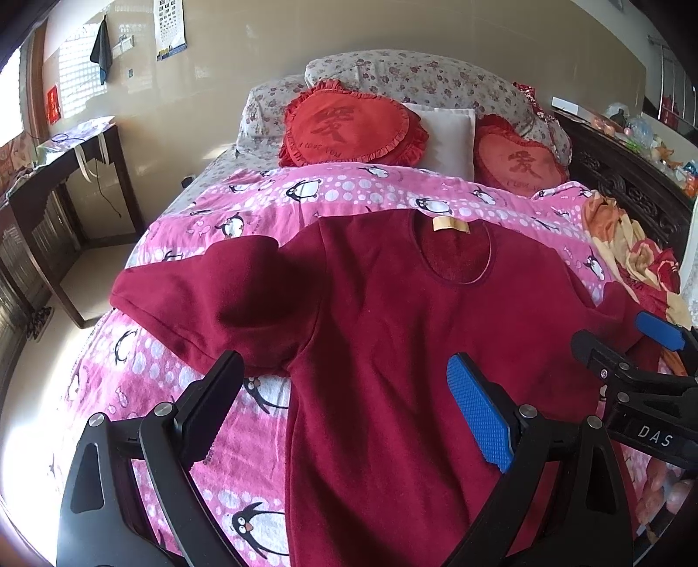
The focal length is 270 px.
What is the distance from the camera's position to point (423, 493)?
15.4 centimetres

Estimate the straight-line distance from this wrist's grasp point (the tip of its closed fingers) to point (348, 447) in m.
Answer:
0.110

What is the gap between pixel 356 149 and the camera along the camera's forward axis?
24.99 inches

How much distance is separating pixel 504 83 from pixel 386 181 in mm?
884

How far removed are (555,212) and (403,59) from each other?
0.730 metres

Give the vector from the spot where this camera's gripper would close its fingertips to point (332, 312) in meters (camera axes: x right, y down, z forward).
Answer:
(-0.013, -0.008, 0.140)

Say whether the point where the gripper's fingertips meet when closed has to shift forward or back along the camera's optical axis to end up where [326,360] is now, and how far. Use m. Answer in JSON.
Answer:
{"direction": "forward", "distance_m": 0.099}

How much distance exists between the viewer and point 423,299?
27.7 centimetres

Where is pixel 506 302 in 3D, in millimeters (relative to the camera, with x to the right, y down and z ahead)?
(182, 20, 265)

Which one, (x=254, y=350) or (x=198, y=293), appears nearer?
(x=254, y=350)

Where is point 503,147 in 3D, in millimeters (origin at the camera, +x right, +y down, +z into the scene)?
(546, -479, 725)

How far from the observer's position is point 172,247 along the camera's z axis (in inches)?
13.32

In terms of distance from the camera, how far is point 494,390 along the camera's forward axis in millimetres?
80

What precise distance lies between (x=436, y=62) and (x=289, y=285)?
96.0 centimetres

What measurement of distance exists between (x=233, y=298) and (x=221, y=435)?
0.124 metres

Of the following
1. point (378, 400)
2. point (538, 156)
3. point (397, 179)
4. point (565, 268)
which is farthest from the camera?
point (538, 156)

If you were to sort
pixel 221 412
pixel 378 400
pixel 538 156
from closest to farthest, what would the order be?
1. pixel 221 412
2. pixel 378 400
3. pixel 538 156

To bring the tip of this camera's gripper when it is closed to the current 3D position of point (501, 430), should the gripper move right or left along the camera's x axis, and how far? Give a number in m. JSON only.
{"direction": "right", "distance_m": 0.047}

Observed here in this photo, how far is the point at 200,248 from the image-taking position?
1.103 feet

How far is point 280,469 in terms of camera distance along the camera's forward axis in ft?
0.585

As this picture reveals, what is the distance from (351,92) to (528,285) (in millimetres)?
717

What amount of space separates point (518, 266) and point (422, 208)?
6.23 inches

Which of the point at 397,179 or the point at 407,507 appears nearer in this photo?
the point at 407,507

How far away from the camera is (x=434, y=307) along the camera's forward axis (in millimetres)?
272

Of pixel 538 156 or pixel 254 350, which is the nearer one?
pixel 254 350

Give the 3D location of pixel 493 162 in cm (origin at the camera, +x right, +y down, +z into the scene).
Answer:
(49.7, -41.1, 73.5)

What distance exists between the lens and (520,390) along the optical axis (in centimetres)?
20.1
